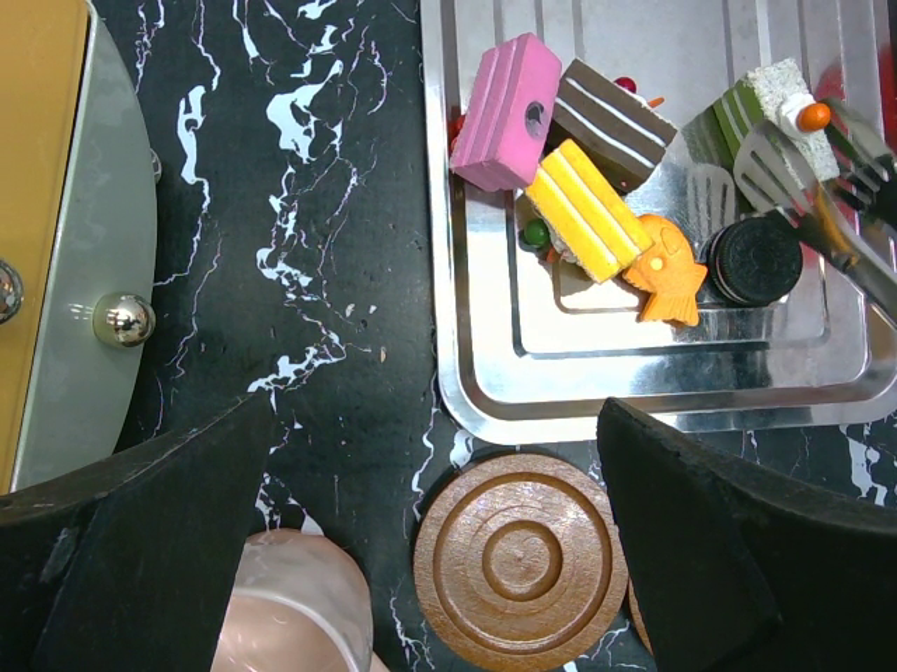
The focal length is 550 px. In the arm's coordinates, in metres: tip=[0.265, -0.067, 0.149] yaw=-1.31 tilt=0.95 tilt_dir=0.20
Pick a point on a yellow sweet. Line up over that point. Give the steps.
Yellow sweet: at (578, 202)
Spot straight below the gripper: (416, 396)
Gap right in the image ≈ 0.074 m
Gap up in the image ≈ 0.092 m
Image right, in the arm's axes = (cos(yaw), sin(yaw)) = (cos(-1.31), sin(-1.31)) = (0.258, -0.966)
Image up, in the arm's axes = (-sin(yaw), cos(yaw)) = (0.966, 0.258)
Move = gap right * image right + gap up * image up = 0.074 * (0.258, -0.966) + 0.092 * (0.966, 0.258) = (0.108, -0.048) m
New position = tip + move = (0.265, -0.067) + (0.108, -0.048) = (0.373, -0.115) m
Distance to move = sqrt(0.108^2 + (-0.048)^2) = 0.118 m
Lined up before the move (within 0.02 m)? 0.118 >= 0.02, so no
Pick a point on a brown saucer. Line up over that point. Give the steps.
Brown saucer: at (522, 574)
Spot straight below the gripper: (416, 396)
Gap right in the image ≈ 0.054 m
Gap up in the image ≈ -0.089 m
Image right, in the arm's axes = (cos(yaw), sin(yaw)) = (cos(-1.31), sin(-1.31)) = (0.258, -0.966)
Image up, in the arm's axes = (-sin(yaw), cos(yaw)) = (0.966, 0.258)
Move = gap right * image right + gap up * image up = 0.054 * (0.258, -0.966) + (-0.089) * (0.966, 0.258) = (-0.072, -0.075) m
New position = tip + move = (0.265, -0.067) + (-0.072, -0.075) = (0.193, -0.142) m
Distance to move = sqrt((-0.072)^2 + (-0.075)^2) = 0.104 m
Lined up before the move (within 0.02 m)? 0.104 >= 0.02, so no
